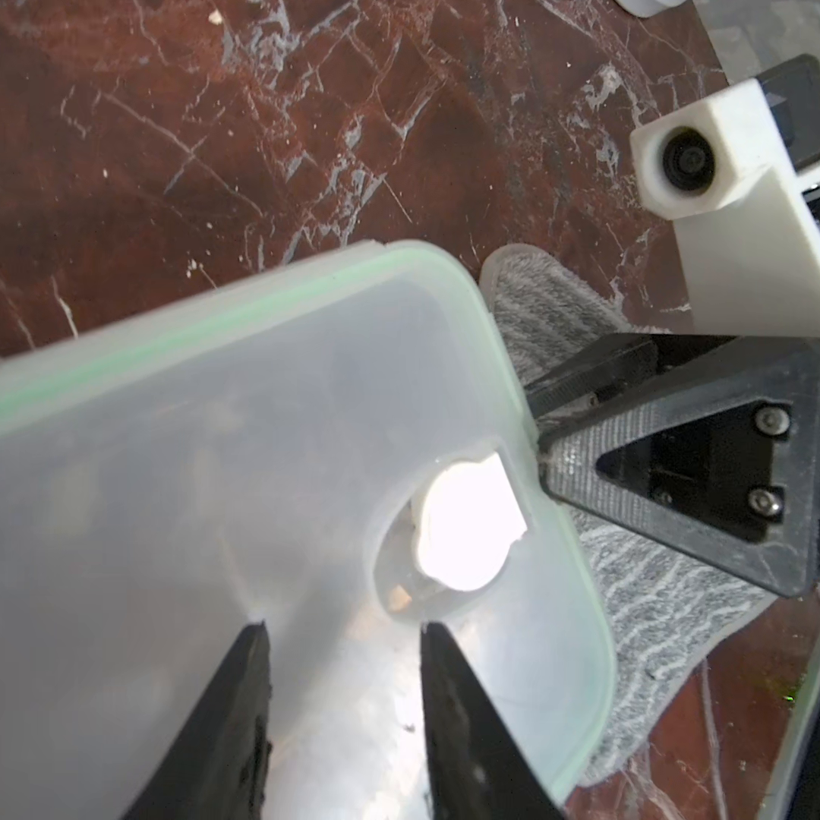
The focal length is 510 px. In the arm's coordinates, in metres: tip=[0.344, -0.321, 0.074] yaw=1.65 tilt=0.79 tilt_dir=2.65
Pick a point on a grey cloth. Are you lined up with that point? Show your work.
Grey cloth: at (676, 603)
Spot straight below the gripper: (218, 566)
Gap right in the picture ≈ 0.245 m
Gap up in the picture ≈ -0.039 m
Picture right, in the arm's axes = (cos(yaw), sin(yaw)) = (cos(1.65), sin(1.65)) = (-0.079, 0.997)
Picture up, in the arm's axes = (-sin(yaw), cos(yaw)) = (-0.997, -0.079)
Move = gap right * picture right + gap up * picture up = 0.245 * (-0.079, 0.997) + (-0.039) * (-0.997, -0.079) = (0.020, 0.247) m
Target = tip + move = (0.344, -0.321) + (0.020, 0.247) = (0.364, -0.074) m
Distance to move = sqrt(0.020^2 + 0.247^2) = 0.248 m
Lined up (within 0.02 m)? 0.248 >= 0.02, so no
